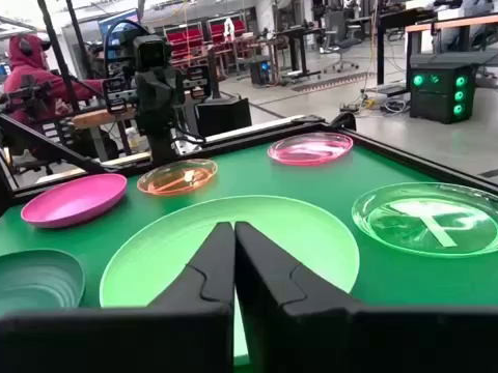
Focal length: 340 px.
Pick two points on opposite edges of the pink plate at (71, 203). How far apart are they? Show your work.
Actual span: about 18.8 cm
Opposite edges: (23, 219), (125, 185)
Apparent span = sqrt((125 - 23)^2 + (219 - 185)^2) = 108 px
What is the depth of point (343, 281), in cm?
28.6
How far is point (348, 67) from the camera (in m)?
5.350
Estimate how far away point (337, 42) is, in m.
5.046
